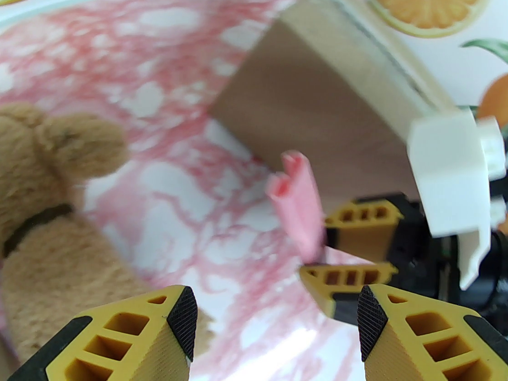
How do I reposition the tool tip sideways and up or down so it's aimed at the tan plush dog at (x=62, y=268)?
0.11 meters to the left; 0.03 meters down
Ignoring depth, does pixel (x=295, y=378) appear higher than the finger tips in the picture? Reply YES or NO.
NO
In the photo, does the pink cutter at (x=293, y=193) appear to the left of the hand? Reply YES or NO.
NO
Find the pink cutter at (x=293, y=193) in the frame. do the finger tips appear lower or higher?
lower
